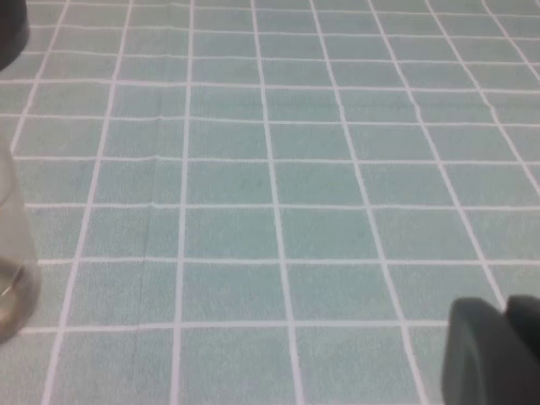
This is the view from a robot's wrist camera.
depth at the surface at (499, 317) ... 10.5 cm
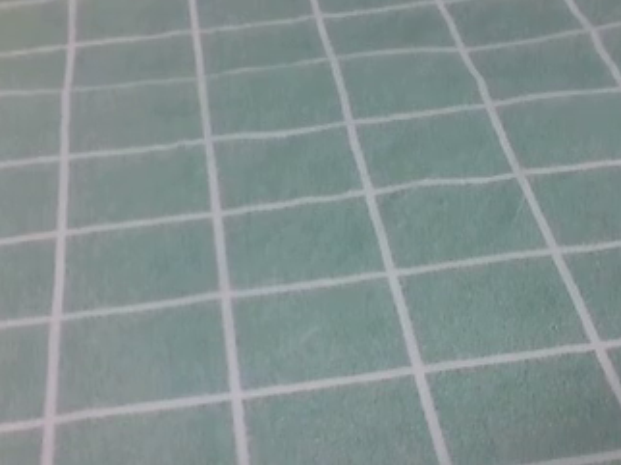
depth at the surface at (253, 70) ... 43.4 cm
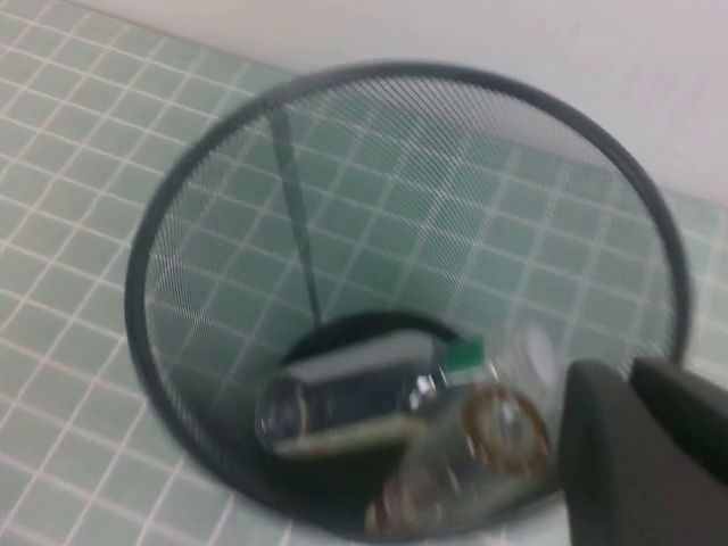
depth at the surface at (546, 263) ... 59.9 cm
